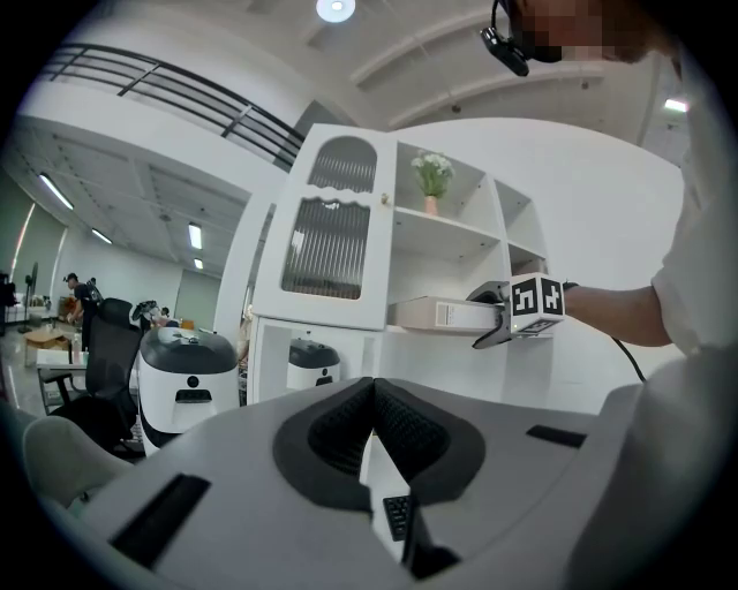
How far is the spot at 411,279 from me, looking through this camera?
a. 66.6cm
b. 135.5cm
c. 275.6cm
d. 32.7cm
a. 66.6cm
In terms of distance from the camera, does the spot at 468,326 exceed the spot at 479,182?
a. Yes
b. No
b. No
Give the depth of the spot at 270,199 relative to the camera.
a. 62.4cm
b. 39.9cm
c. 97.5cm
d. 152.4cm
d. 152.4cm
